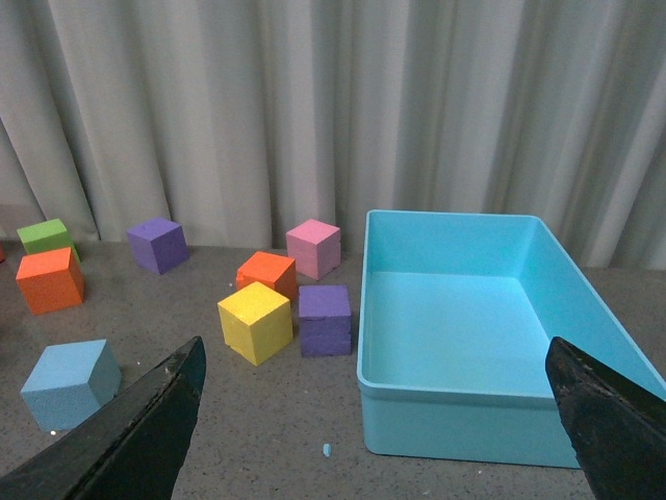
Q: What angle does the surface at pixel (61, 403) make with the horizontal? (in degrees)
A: ~86 degrees
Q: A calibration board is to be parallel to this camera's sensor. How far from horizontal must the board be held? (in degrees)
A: ~61 degrees
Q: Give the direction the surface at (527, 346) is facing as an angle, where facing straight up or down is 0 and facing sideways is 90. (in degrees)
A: ~0 degrees
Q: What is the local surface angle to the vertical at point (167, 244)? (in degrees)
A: ~1 degree
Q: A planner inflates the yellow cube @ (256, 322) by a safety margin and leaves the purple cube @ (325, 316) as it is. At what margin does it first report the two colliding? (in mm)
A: ~10 millimetres
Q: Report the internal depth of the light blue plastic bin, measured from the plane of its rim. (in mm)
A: ~96 millimetres
